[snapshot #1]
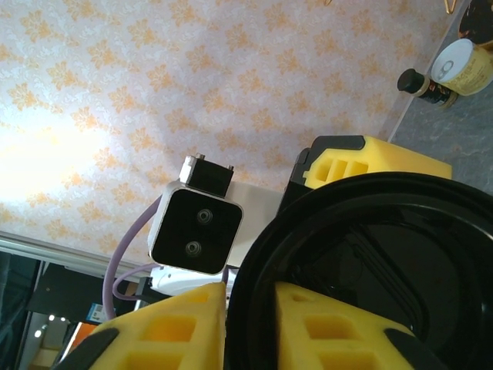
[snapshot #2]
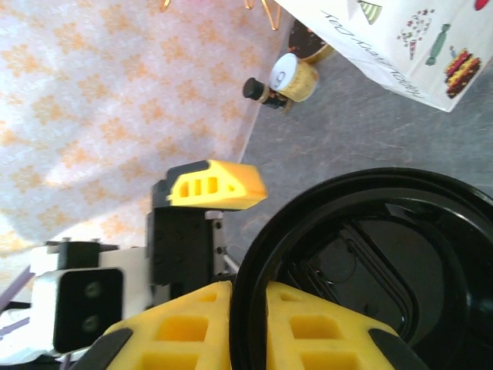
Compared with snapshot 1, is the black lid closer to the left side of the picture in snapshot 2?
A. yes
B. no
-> A. yes
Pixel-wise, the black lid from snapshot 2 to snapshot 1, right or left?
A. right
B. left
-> A. right
